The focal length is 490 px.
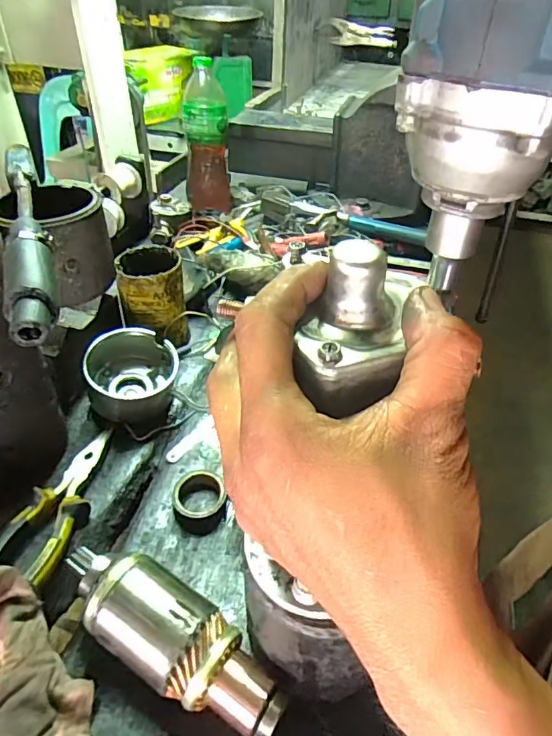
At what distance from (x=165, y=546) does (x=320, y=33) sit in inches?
67.78

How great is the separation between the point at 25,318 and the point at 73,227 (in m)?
0.15

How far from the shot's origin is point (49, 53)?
1.03 metres

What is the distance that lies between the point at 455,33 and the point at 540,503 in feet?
5.17

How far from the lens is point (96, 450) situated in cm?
50.5

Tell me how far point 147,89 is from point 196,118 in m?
0.87

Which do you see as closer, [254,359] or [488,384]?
[254,359]

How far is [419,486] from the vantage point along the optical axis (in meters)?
0.16

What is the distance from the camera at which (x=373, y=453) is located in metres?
0.17

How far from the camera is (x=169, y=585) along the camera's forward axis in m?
0.37

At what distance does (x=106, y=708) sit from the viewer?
1.198ft

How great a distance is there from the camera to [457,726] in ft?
0.51

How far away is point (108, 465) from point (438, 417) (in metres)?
0.41

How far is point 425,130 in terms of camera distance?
0.525ft

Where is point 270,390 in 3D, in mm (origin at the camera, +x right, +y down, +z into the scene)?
(-1, 7, 173)

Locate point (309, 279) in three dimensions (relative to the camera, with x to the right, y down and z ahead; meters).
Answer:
(0.014, -0.037, 0.200)

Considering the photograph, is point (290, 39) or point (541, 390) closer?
point (290, 39)

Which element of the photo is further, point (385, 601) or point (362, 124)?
point (362, 124)

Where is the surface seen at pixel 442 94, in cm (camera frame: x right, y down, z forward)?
(5.4, -8.8, 14.7)

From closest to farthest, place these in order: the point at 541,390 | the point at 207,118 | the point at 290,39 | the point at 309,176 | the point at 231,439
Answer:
the point at 231,439 → the point at 207,118 → the point at 309,176 → the point at 290,39 → the point at 541,390

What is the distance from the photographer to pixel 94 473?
0.50 m

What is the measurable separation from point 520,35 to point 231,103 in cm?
157.4

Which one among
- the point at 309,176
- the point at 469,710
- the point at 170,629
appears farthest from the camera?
the point at 309,176
